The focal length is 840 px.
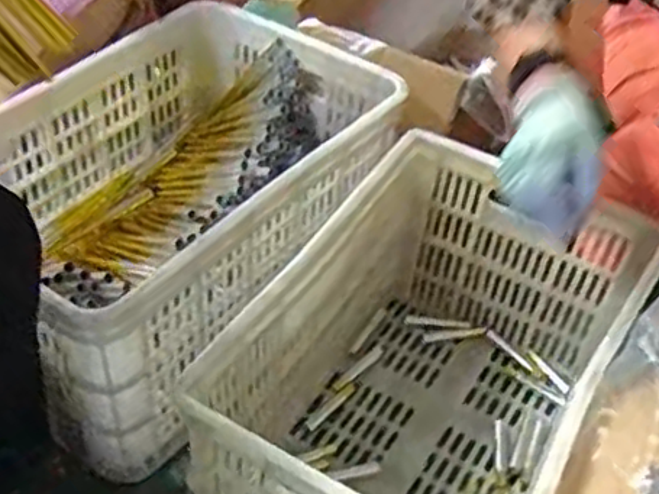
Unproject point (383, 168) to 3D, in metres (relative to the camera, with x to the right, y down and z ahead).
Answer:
(0.058, -0.086, 0.942)

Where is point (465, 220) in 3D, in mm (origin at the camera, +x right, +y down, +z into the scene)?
(165, -31, 1042)

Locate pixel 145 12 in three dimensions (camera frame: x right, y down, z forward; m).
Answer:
(-0.245, -0.311, 1.117)

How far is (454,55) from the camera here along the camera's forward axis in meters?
1.47

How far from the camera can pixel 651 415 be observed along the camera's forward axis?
2.175 ft

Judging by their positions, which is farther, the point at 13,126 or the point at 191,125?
the point at 191,125

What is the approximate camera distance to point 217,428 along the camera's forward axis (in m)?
0.68

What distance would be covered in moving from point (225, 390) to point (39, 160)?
17.11 inches

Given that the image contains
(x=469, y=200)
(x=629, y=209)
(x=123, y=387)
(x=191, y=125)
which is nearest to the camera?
(x=123, y=387)

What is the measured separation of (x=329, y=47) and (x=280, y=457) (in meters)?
0.61

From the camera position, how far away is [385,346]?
1070mm

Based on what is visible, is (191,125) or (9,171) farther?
(191,125)

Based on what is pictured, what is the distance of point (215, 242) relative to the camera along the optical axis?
32.20 inches

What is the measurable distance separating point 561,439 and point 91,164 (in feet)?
2.28

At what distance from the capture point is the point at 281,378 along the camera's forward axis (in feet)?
2.95

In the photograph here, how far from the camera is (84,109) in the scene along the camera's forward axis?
103.6 cm

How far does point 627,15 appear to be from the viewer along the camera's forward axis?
3.512 feet

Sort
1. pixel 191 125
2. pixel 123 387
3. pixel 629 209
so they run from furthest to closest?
pixel 191 125
pixel 629 209
pixel 123 387

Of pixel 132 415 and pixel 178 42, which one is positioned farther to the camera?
pixel 178 42

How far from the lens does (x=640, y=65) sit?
3.375 ft

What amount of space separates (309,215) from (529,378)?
1.105ft

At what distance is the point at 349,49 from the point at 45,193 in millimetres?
428

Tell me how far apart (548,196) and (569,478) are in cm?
24.0
